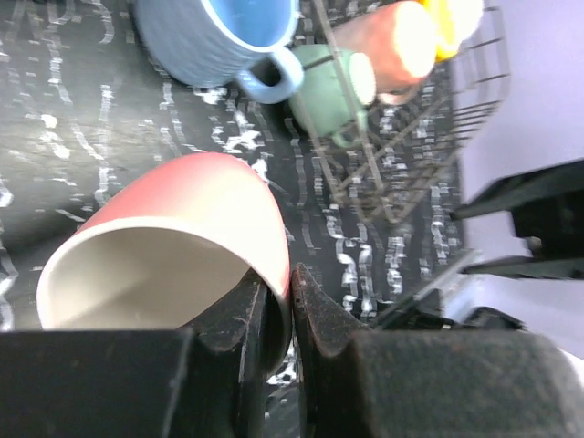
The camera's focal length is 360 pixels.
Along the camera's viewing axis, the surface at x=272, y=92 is 12.7 inches out.
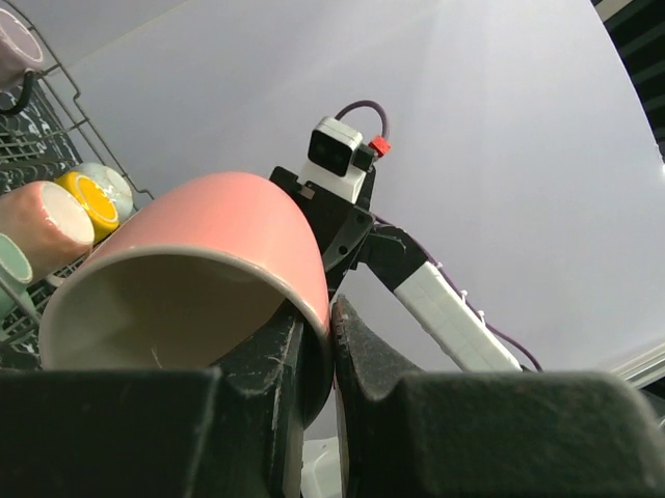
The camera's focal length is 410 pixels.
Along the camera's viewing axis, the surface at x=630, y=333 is 31.1 inches out.
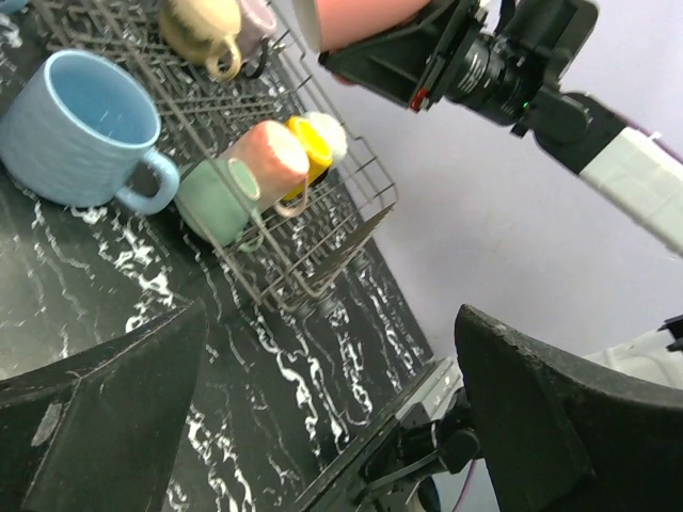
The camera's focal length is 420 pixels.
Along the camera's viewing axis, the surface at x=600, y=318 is 26.3 inches out.
